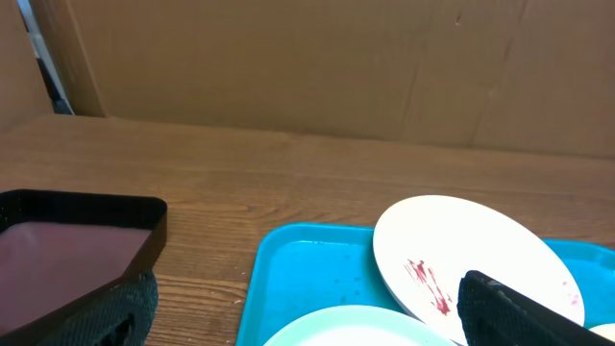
Does a leftward nudge carry the white plate at column 443, row 236 away from the centre or toward the centre of the image?
toward the centre

If the image were rotated a full 360 degrees, which side would the white plate at column 443, row 236 be on, left or right?
right

